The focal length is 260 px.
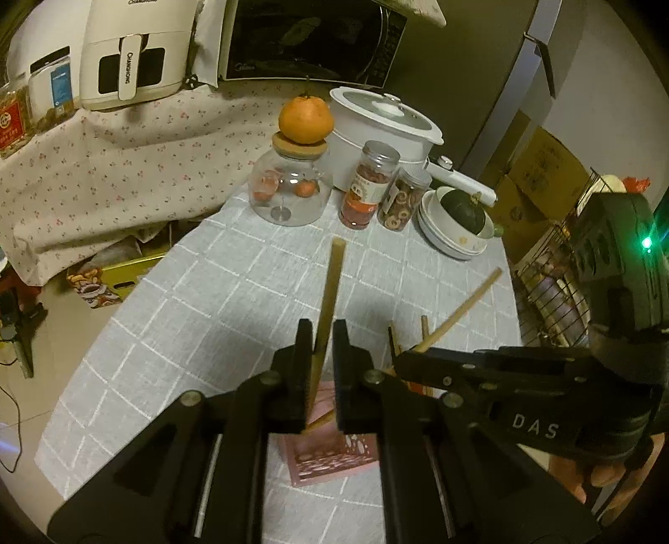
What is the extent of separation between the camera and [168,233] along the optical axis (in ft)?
1.718

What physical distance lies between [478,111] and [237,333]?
0.797 metres

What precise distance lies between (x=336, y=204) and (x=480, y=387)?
424mm

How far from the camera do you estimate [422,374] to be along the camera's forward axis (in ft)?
0.407

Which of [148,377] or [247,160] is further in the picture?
[247,160]

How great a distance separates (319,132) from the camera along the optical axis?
1.048 ft

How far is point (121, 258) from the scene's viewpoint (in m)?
0.437

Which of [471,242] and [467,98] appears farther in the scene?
[467,98]

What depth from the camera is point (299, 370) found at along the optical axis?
8.2cm

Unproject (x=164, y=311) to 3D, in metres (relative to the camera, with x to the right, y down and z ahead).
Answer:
(-0.193, 0.058, 0.267)

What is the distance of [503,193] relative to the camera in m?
0.930

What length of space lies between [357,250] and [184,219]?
0.377 metres

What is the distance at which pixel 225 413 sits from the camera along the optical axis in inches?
2.61

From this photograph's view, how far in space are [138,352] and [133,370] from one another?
0.024 metres

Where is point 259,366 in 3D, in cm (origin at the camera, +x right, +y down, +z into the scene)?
(-7.0, 11.3, 26.2)

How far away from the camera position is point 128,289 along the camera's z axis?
0.459 meters

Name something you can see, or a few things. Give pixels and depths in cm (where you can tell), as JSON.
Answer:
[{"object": "white pot", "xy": [385, 121], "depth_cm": 35.6}, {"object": "wooden utensil handle", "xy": [332, 288]}, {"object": "pink holder", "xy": [330, 465], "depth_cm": 15.5}, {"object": "wire rack", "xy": [556, 301]}, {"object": "grey checked tablecloth", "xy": [209, 301], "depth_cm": 29.2}, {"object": "orange", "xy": [306, 119], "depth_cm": 30.1}]

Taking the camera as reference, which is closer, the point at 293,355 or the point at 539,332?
the point at 293,355
